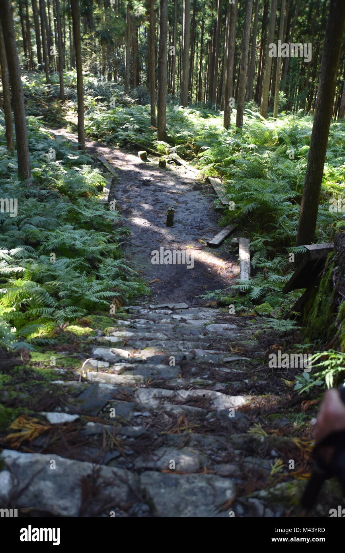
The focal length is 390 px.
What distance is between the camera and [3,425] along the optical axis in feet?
8.13

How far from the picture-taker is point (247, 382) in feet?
11.6

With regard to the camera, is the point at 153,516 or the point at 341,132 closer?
the point at 153,516

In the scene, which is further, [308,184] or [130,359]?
[308,184]

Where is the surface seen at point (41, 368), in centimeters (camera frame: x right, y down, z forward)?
(-120, 85, 355)

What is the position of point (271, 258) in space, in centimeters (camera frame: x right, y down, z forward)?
(259, -46, 1007)

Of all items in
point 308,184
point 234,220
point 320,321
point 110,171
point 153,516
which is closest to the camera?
point 153,516

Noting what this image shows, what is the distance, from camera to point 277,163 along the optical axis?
44.1 feet

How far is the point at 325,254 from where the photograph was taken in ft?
13.4

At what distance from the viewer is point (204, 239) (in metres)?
11.6

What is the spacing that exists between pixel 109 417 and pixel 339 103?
135 ft

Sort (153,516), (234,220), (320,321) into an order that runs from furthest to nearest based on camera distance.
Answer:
(234,220), (320,321), (153,516)

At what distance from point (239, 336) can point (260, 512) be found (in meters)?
3.59

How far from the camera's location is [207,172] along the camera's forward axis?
16.1m

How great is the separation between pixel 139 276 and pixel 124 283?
1.20 metres

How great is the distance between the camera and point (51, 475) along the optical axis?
1962 millimetres

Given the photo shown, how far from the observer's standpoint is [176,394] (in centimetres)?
324

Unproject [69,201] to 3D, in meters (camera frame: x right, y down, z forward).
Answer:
(-3.07, -2.23, 11.57)

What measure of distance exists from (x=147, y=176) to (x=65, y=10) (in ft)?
37.0

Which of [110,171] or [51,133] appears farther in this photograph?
[51,133]

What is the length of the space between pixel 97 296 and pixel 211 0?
39467 millimetres

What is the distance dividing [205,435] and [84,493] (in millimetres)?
961

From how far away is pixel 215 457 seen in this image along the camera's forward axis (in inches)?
91.7
